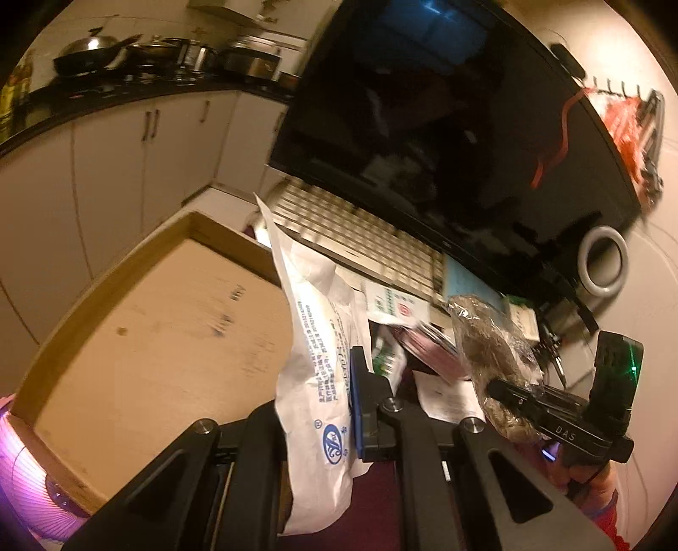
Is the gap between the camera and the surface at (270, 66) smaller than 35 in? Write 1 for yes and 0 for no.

0

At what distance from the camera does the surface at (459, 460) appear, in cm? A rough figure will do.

About 6 cm

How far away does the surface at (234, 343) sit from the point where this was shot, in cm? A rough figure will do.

About 22 cm

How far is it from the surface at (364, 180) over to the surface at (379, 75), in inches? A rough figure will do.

About 7 in

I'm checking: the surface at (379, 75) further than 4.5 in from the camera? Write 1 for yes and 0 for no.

1

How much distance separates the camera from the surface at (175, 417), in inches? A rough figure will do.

About 6 in

